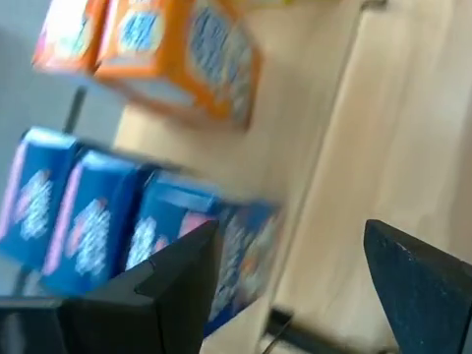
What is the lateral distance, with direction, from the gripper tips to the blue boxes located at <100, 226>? About 9.1cm to the left, I think.
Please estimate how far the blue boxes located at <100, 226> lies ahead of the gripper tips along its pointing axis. Estimated 3.9cm.
